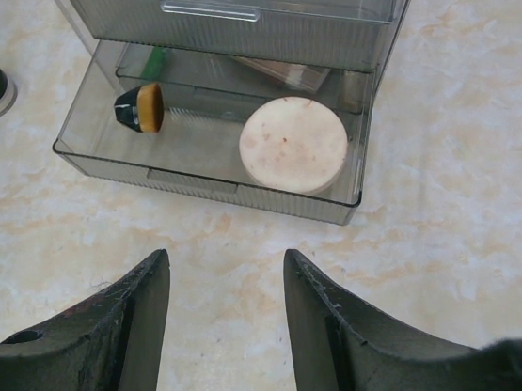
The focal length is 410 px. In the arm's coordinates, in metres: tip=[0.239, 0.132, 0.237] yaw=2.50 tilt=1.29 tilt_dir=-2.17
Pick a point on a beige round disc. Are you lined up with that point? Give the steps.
Beige round disc: pixel (293, 137)
Where the gripper would land if lowered vertically: (265, 330)
Gap right in the image ≈ 0.032 m
Gap up in the image ≈ 0.143 m
Image right, in the arm's axes = (cos(yaw), sin(yaw)) = (cos(2.50), sin(2.50)) = (-0.801, 0.598)
Image up, in the arm's axes = (-sin(yaw), cos(yaw)) = (-0.598, -0.801)
Move = gap right × image right + gap up × image up = 0.032 × (-0.801, 0.598) + 0.143 × (-0.598, -0.801) = (-0.111, -0.095) m
Target = tip + move = (0.239, 0.132) + (-0.111, -0.095) = (0.128, 0.037) m
Distance to move = √((-0.111)² + (-0.095)²) = 0.146 m
Lined up (within 0.02 m)? 0.146 ≥ 0.02, so no
